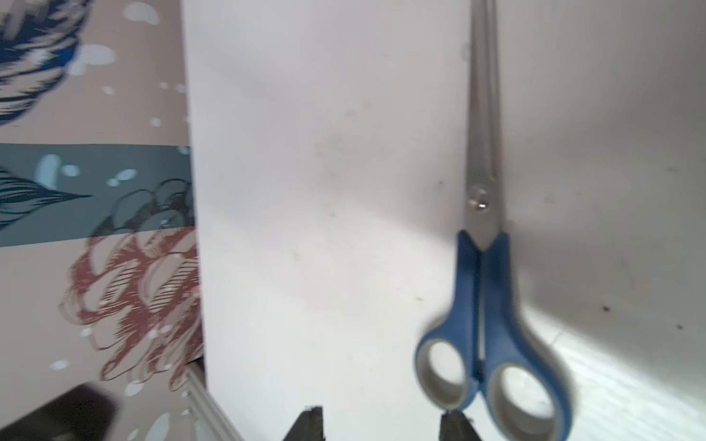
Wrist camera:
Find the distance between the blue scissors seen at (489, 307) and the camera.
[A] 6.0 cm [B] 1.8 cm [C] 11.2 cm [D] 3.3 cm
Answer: C
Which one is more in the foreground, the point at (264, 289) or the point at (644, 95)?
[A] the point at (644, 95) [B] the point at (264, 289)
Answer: A
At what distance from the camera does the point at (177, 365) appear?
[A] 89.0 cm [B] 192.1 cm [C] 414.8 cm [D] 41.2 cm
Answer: D
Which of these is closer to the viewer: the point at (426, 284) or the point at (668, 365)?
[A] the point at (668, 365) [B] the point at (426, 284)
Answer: A
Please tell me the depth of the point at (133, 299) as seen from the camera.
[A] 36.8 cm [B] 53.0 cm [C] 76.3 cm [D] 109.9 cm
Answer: A
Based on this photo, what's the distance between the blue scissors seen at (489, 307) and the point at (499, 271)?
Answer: 1.3 cm
